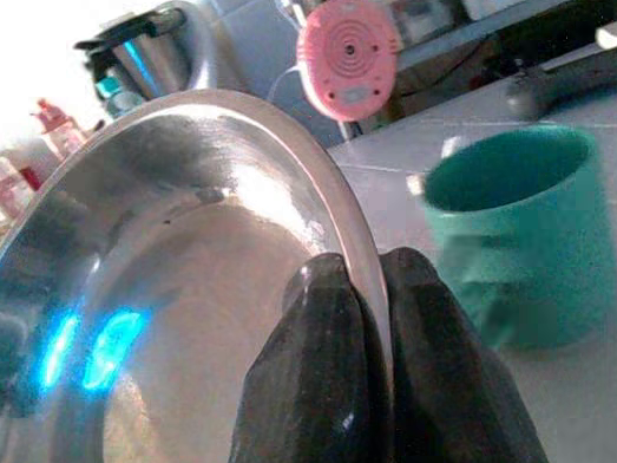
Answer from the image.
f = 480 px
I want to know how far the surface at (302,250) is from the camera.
About 12.9 cm
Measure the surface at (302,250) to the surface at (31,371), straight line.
About 12.4 cm
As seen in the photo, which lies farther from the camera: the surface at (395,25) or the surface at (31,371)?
The surface at (395,25)
